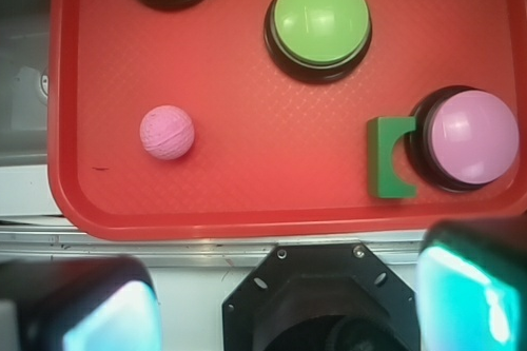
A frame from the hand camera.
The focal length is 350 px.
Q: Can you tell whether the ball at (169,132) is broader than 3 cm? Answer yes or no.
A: yes
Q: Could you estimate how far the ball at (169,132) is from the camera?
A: around 26.2 cm
